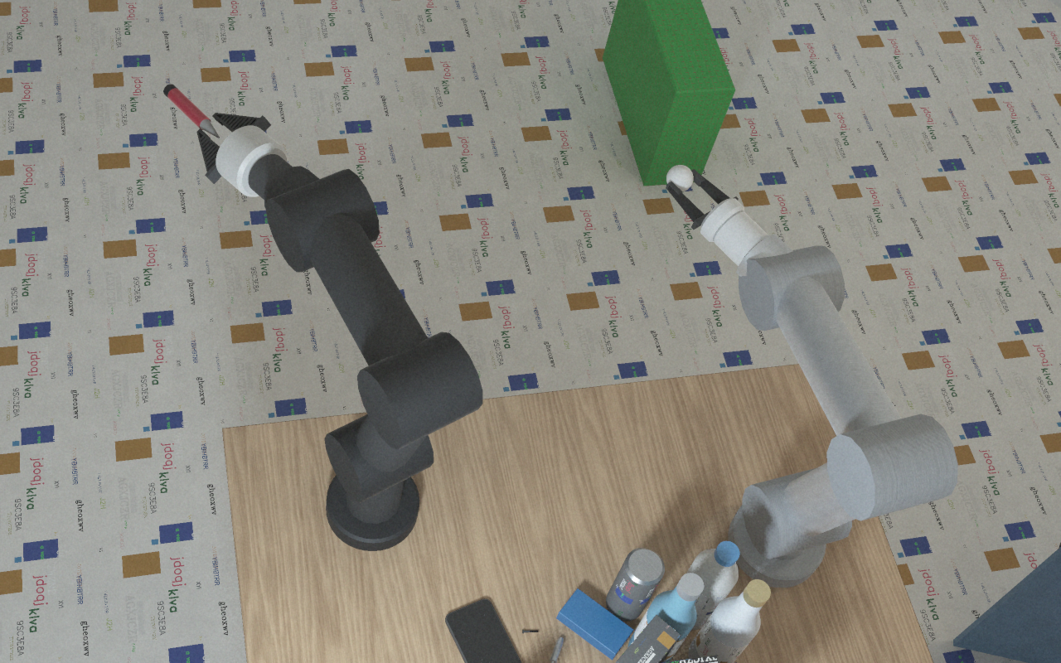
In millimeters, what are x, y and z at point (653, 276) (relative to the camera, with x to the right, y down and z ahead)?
(304, -136, 3333)

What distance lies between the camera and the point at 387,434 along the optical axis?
1.498 meters

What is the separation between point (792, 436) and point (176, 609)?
1.339m

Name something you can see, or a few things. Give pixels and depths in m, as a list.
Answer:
- box [594,624]: 1.813 m
- marker [189,109]: 1.792 m

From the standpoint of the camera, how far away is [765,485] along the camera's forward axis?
72.09 inches

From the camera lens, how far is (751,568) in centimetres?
189.1

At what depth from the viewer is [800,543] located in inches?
71.44

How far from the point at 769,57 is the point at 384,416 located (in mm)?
2630

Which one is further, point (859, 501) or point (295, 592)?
point (295, 592)

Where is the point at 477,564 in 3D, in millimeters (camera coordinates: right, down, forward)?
(-72, 321, 1860)

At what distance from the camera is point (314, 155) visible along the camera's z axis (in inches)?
133.08

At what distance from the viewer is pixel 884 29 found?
395.6 centimetres

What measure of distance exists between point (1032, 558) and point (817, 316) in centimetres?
156.5

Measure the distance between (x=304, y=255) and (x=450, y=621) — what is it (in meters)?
0.537

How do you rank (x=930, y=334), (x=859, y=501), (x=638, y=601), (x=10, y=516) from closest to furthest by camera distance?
(x=859, y=501) → (x=638, y=601) → (x=10, y=516) → (x=930, y=334)

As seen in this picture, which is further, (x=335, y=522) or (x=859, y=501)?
(x=335, y=522)

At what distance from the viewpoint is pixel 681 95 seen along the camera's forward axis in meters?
3.206

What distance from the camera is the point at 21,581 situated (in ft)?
8.799
